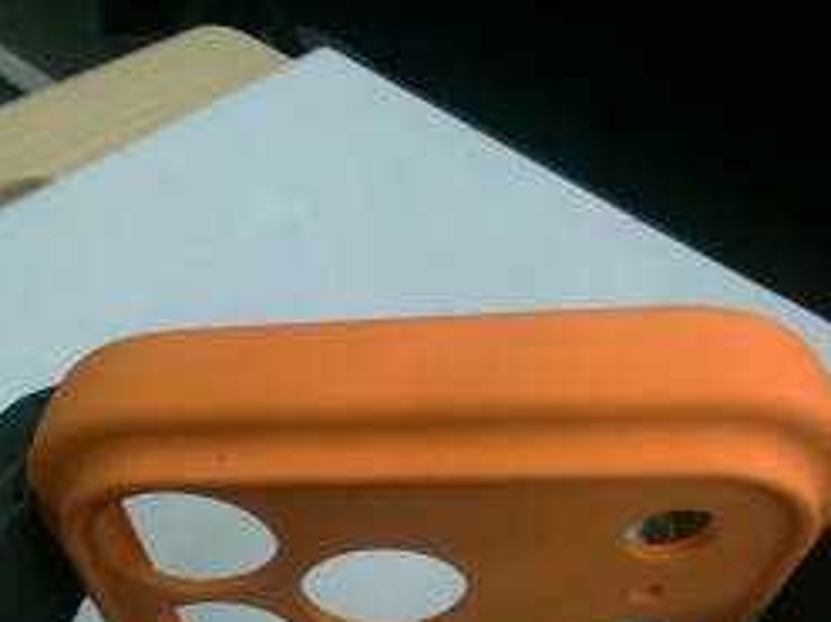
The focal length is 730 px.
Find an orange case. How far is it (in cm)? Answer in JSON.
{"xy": [482, 438], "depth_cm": 6.0}
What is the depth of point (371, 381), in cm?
6.2
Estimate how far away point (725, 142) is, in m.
0.897
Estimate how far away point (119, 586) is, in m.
0.079
